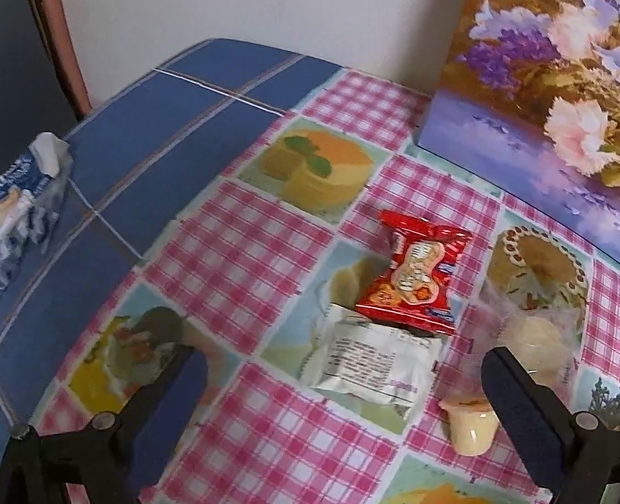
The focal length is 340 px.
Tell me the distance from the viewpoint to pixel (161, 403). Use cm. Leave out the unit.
7.8
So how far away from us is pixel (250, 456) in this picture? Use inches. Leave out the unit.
7.8
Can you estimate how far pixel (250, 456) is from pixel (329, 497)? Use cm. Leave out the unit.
6.0
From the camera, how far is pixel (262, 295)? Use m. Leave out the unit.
0.260
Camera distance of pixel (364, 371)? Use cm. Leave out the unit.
21.0
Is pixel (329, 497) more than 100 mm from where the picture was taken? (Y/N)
Y
